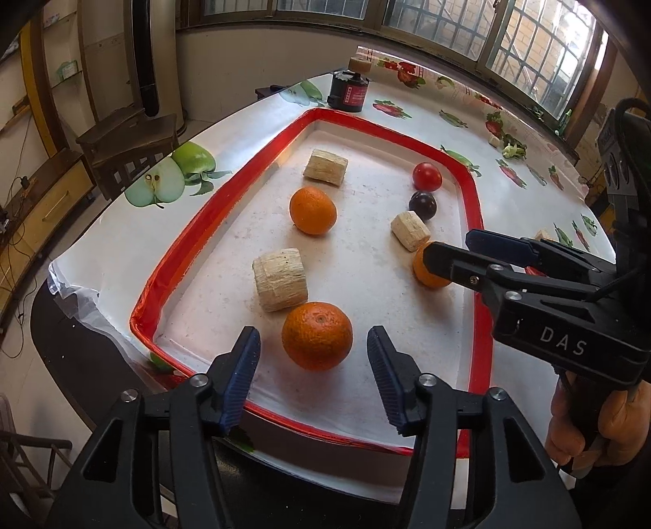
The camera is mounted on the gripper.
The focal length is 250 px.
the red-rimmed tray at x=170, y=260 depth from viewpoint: 12.9 centimeters
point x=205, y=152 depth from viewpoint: 21.2 centimeters
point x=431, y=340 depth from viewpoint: 15.3 centimeters
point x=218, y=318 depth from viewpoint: 14.2 centimeters
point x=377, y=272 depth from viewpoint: 17.6 centimeters
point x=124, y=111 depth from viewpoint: 91.6 centimeters
